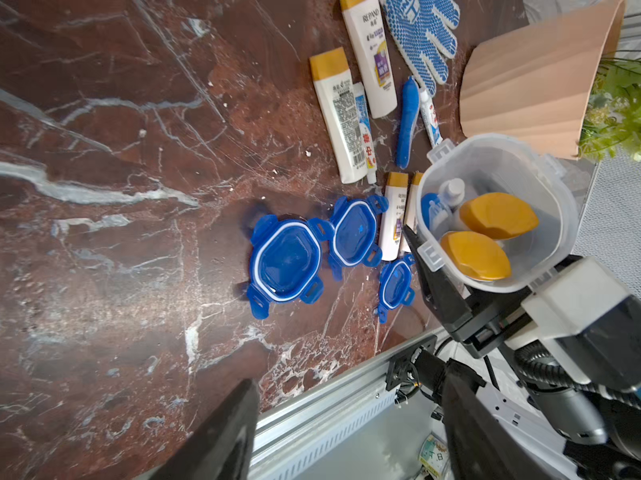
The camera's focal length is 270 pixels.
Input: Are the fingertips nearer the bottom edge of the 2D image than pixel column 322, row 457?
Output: No
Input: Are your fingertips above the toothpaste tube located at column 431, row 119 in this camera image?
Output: No
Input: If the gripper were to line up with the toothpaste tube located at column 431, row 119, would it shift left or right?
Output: Right
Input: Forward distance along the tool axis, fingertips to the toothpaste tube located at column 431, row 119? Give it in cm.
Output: 37.2 centimeters
